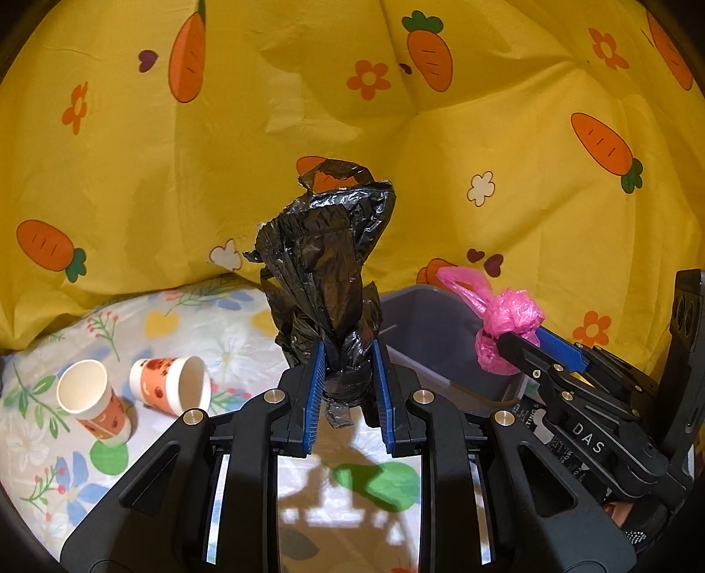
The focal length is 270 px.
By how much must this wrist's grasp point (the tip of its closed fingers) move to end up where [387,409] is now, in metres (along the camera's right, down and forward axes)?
(0.011, 0.003, -0.058)

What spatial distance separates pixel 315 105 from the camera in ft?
1.34

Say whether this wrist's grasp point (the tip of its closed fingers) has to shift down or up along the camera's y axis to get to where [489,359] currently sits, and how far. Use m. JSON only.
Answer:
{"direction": "down", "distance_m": 0.019}

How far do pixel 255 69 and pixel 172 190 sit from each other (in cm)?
25.9

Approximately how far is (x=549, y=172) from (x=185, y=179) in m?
0.56

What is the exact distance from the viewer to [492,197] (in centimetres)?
42.2

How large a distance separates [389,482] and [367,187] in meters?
0.25

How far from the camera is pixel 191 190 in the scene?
0.956 feet

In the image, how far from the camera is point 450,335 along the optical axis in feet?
1.46

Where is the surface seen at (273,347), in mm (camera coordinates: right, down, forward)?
(-100, 89, 340)

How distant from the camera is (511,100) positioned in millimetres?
338

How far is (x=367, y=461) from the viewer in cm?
22.1

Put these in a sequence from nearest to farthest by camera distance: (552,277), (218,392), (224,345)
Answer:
(218,392) < (224,345) < (552,277)

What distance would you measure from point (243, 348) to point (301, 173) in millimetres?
326

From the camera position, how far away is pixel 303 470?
205 mm

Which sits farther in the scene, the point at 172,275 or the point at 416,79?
the point at 416,79

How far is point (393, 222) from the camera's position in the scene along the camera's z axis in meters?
0.59

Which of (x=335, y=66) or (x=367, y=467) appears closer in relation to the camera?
(x=367, y=467)

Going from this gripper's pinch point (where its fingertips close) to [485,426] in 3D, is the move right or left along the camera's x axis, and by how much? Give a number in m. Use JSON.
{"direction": "right", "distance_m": 0.043}

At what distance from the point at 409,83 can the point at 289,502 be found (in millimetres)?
661

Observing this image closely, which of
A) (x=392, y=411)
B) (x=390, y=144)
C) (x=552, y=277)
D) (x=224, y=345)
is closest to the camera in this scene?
(x=392, y=411)

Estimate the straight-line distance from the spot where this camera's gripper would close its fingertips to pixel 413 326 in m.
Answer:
0.37

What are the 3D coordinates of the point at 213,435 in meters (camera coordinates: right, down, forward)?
(-0.041, 0.047, 0.064)

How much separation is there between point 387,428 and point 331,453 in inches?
8.20

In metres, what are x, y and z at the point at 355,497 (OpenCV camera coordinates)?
(0.006, 0.197, 0.185)

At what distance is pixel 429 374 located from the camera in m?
0.23

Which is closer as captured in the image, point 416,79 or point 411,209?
point 416,79
